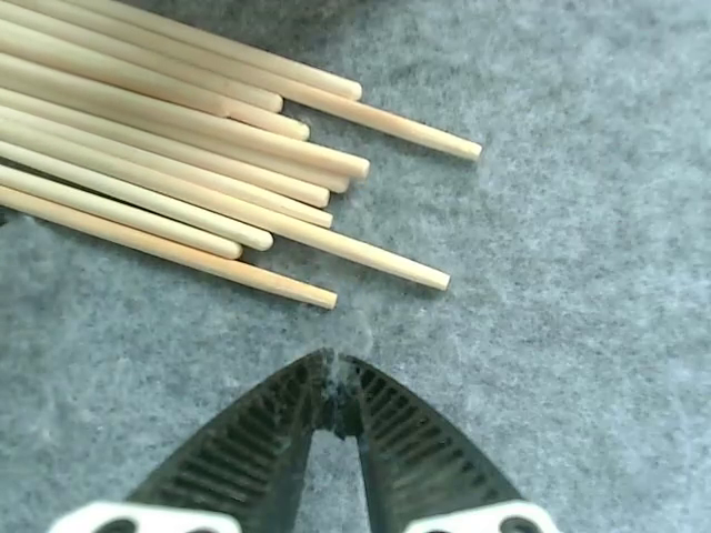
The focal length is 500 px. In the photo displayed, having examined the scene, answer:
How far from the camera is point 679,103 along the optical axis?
14.4 centimetres

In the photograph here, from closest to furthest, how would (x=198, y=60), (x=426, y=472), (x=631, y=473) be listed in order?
(x=426, y=472) → (x=631, y=473) → (x=198, y=60)

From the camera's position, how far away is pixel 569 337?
13.5cm

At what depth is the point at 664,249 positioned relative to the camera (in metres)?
0.14

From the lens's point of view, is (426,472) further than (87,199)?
No

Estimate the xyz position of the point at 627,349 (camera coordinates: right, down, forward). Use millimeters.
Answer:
(69, 22, 134)

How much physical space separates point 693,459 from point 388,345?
8.4cm

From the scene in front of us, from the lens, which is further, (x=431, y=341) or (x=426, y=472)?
(x=431, y=341)

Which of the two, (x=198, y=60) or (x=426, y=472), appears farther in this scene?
(x=198, y=60)

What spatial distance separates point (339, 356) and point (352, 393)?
0.02m

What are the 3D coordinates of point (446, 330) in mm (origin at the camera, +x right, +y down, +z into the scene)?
(21, 17, 137)

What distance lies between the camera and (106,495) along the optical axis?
0.442ft

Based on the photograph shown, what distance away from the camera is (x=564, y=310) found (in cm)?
13.7

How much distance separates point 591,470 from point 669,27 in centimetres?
12.9

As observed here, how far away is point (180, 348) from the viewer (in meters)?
0.14

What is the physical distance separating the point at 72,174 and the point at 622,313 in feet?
0.52

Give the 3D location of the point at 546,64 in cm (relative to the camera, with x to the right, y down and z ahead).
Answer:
(5.2, -6.0, 14.8)

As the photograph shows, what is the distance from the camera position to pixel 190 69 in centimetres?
15.0

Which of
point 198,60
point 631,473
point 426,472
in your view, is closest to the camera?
point 426,472

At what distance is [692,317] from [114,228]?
16.1 centimetres

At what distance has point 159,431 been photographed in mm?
137

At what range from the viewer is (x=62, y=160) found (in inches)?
5.82

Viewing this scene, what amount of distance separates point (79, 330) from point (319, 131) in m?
0.09
